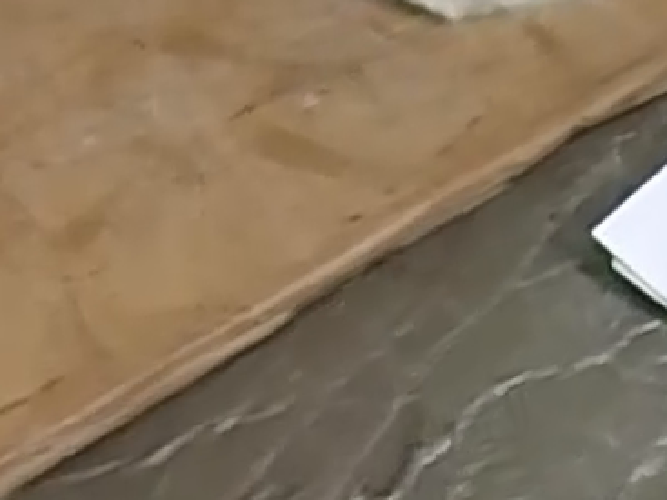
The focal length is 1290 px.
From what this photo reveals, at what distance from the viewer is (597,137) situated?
0.455 meters

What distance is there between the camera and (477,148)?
0.449m

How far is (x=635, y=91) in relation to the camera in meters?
0.463

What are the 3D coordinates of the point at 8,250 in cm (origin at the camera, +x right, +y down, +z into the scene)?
(-11.0, 0.0, 43.4)

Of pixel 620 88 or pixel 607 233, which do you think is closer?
pixel 607 233

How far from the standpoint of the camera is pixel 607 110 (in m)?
0.459

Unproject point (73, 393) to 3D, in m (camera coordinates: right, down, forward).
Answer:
(-0.079, 0.044, 0.395)

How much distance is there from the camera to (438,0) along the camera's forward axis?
0.484 metres

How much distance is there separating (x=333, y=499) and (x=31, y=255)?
13.3 cm

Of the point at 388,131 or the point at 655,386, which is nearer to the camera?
the point at 655,386

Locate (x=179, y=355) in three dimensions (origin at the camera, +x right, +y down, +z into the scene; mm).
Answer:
(-48, 33, 402)

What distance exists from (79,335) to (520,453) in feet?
0.461

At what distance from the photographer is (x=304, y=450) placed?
1.280 feet

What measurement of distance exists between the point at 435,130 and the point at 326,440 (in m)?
0.123

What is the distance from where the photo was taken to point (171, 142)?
46.0 cm

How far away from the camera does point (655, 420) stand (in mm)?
388

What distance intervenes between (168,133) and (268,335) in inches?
3.78

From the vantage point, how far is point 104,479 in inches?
15.24

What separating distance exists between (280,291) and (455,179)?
7.4 centimetres

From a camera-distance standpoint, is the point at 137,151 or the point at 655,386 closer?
the point at 655,386

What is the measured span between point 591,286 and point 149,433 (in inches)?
5.80
